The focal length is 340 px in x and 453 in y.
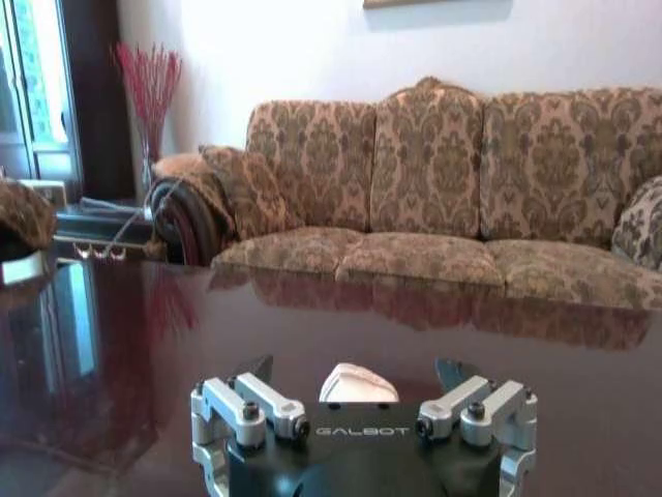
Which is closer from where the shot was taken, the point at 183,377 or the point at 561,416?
the point at 561,416

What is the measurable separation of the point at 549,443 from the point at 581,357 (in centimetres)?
23.1

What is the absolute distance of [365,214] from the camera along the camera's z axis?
170.6cm

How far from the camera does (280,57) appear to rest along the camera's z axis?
209.7 cm

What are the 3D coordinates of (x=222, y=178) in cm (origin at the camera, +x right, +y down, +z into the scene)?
(-48.6, -24.7, 147.3)

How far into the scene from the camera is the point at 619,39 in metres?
1.605

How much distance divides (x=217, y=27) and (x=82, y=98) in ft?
3.069

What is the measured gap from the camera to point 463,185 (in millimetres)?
1584

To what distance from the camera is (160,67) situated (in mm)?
2310

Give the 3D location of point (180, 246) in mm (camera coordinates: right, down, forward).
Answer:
(-655, -22, 1434)

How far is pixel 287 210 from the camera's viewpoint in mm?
1654

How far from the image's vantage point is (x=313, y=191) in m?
1.772

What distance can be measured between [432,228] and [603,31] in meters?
1.099

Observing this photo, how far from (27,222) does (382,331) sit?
3.978 ft

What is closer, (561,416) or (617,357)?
(561,416)

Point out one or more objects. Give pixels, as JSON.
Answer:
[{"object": "cup", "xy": [358, 381]}]

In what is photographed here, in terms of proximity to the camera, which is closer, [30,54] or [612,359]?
[612,359]

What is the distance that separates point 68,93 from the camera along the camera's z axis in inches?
81.22
